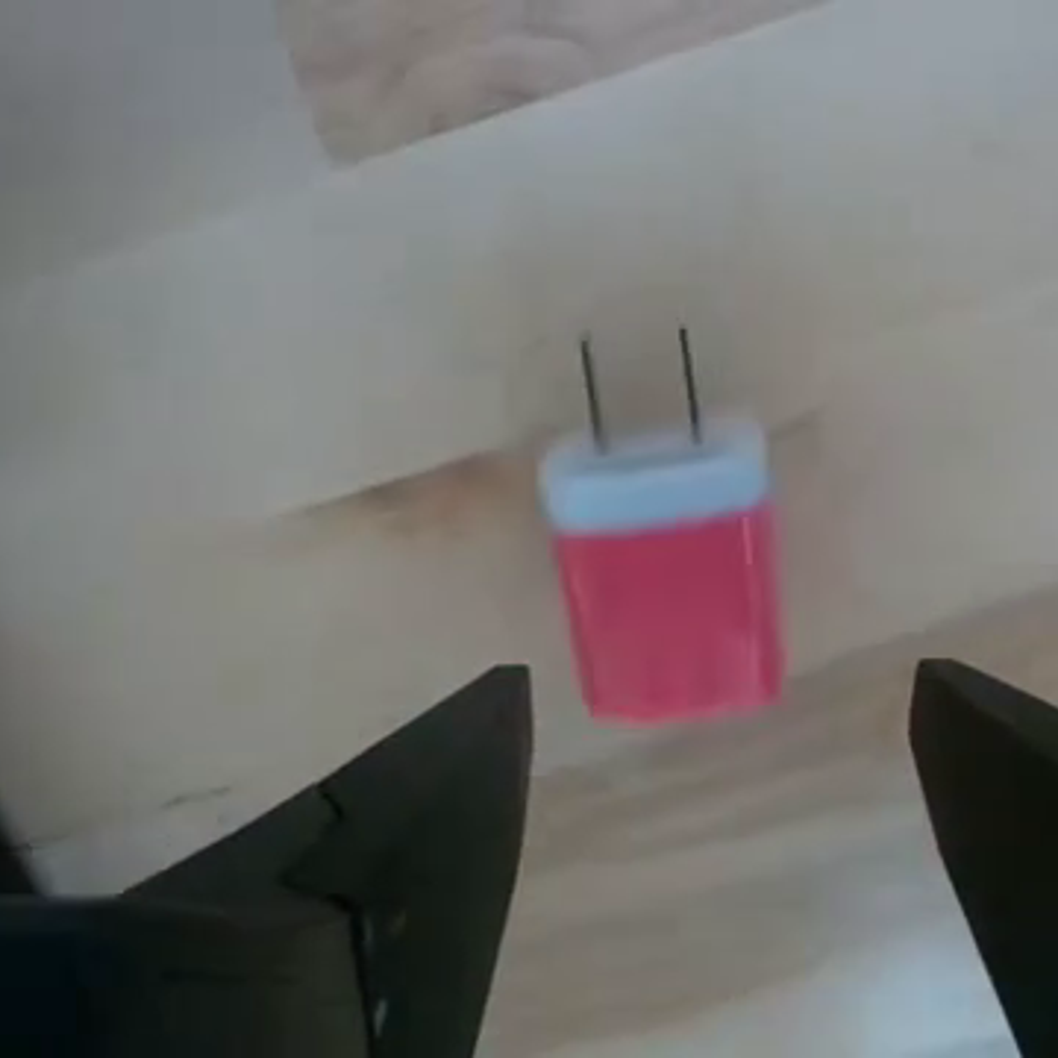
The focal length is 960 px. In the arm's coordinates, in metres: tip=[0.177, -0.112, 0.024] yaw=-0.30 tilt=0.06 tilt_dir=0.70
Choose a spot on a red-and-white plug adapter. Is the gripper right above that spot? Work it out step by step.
Red-and-white plug adapter: pixel (665, 565)
Spot straight below the gripper: (720, 646)
Gap right in the image: about -0.007 m
Gap up in the image: about 0.012 m
Image right, in the arm's axes = (cos(yaw), sin(yaw)) = (cos(-0.30), sin(-0.30)) = (0.955, -0.296)
Image up, in the arm's axes = (-sin(yaw), cos(yaw)) = (0.296, 0.955)
Move = gap right * image right + gap up * image up = -0.007 * (0.955, -0.296) + 0.012 * (0.296, 0.955) = (-0.003, 0.014) m
Goal = tip + move = (0.177, -0.112) + (-0.003, 0.014) = (0.174, -0.098) m
Length of the move = sqrt((-0.003)^2 + 0.014^2) = 0.014 m
Lined up (within 0.02 m)? 0.014 < 0.02, so yes
